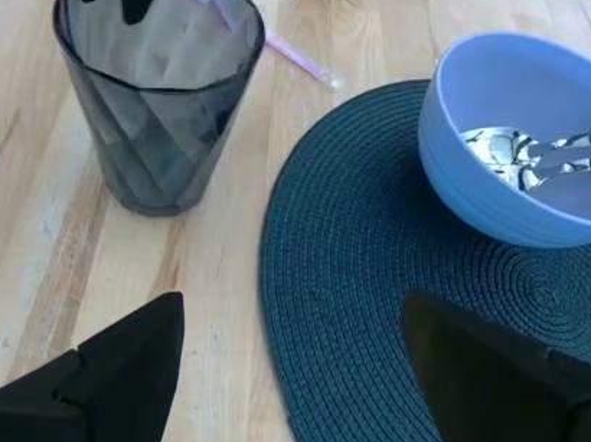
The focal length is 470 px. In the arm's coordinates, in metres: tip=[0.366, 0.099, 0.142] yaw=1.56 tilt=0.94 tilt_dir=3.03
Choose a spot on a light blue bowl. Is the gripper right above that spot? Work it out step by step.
Light blue bowl: pixel (503, 205)
Going straight down, the gripper lands at: (227, 423)
Gap right in the picture: about 0.138 m
Gap up in the picture: about 0.100 m
Picture right, in the arm's axes = (cos(yaw), sin(yaw)) = (cos(1.56), sin(1.56)) = (0.011, 1.000)
Picture up, in the arm's axes = (-sin(yaw), cos(yaw)) = (-1.000, 0.011)
Move = gap right * picture right + gap up * picture up = 0.138 * (0.011, 1.000) + 0.100 * (-1.000, 0.011) = (-0.098, 0.139) m
Goal = tip + move = (0.366, 0.099) + (-0.098, 0.139) = (0.268, 0.238) m
Distance to move = sqrt((-0.098)^2 + 0.139^2) = 0.170 m
Lined up (within 0.02 m)? 0.170 >= 0.02, so no
